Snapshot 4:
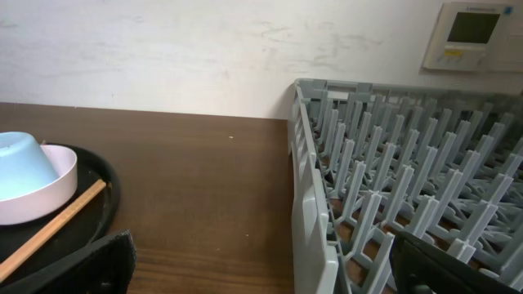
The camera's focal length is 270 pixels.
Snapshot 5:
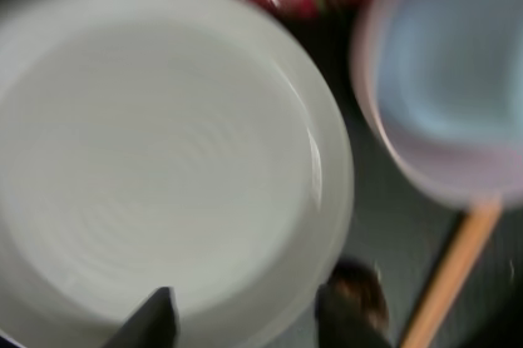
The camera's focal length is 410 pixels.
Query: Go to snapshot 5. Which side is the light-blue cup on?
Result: right
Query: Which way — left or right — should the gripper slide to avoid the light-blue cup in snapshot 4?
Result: right
